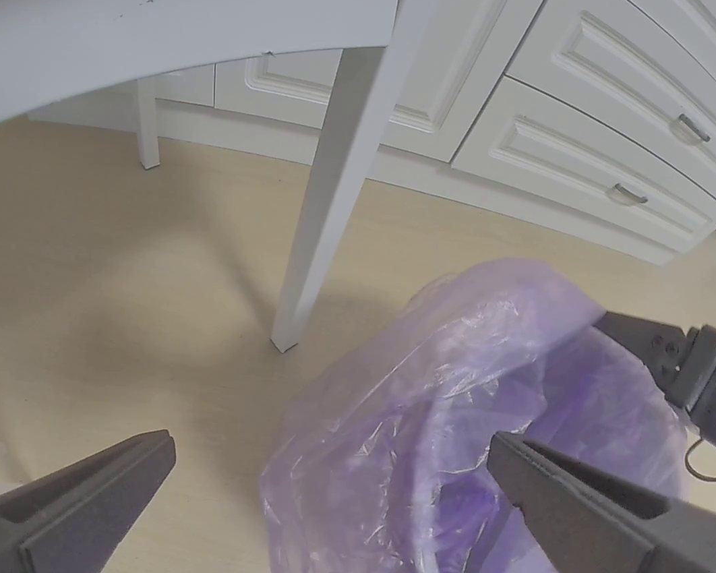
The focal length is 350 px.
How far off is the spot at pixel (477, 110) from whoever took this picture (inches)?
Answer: 19.2 in.
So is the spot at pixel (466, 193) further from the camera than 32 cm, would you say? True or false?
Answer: True.
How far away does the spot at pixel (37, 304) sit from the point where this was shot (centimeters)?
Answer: 32.8 cm.
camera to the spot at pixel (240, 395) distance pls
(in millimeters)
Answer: 365 mm.
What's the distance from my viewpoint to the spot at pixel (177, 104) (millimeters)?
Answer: 474 mm.
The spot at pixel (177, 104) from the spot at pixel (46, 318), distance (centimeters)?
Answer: 37.7 cm.
